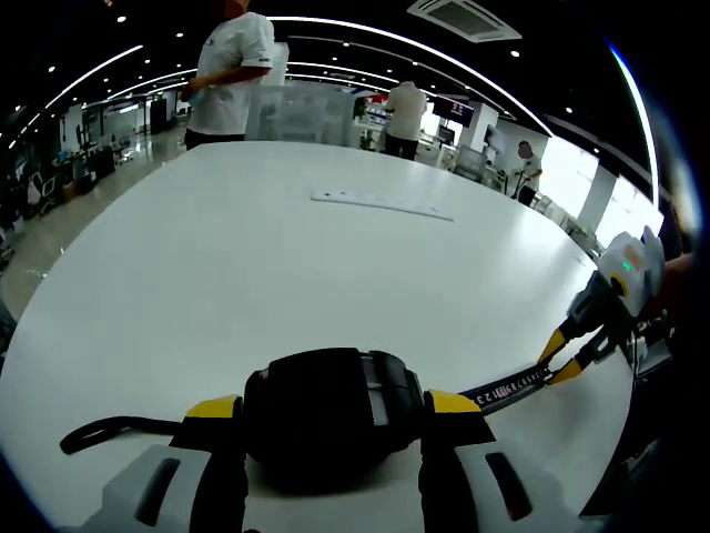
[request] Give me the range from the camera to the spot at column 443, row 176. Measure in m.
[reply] approximately 0.790 meters
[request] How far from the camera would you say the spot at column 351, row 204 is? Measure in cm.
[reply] approximately 38.8 centimeters
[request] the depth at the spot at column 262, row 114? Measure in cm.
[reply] approximately 81.9 centimeters
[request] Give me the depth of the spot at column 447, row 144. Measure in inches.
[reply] approximately 149.0 inches
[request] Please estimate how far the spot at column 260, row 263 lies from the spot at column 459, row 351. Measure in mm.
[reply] approximately 219 millimeters
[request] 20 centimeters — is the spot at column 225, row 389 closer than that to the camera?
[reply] yes
